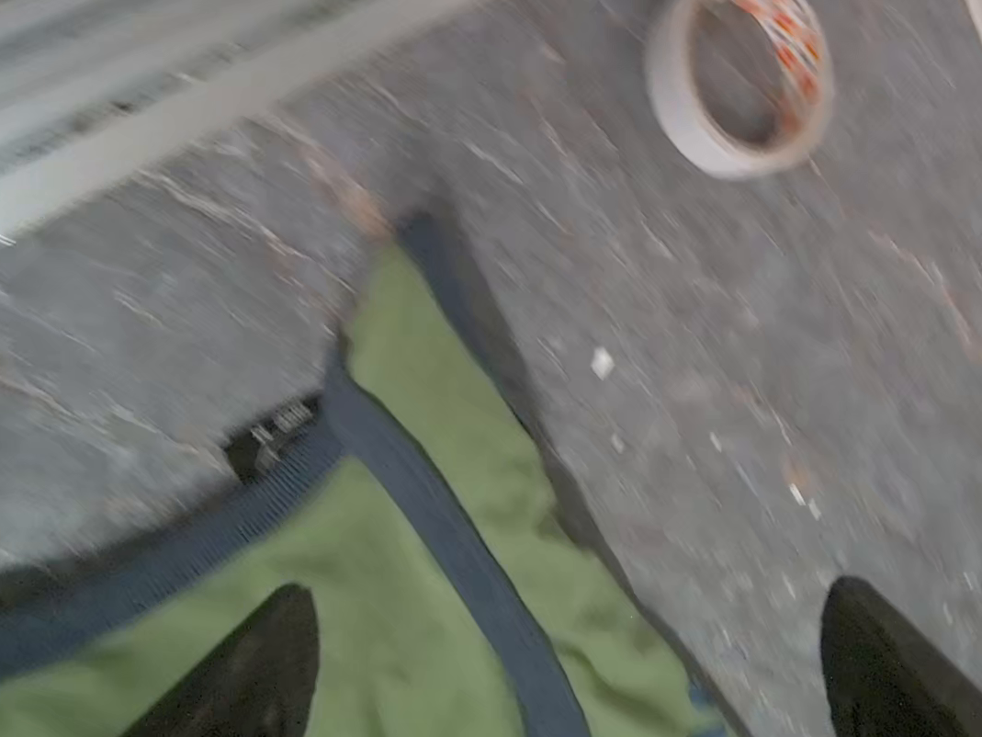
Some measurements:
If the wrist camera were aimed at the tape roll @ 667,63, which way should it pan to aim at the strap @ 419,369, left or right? Left.
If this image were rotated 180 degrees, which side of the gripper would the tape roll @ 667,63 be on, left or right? Left.
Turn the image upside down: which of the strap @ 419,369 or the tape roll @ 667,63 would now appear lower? The tape roll.
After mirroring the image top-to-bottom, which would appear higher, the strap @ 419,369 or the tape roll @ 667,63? The strap.
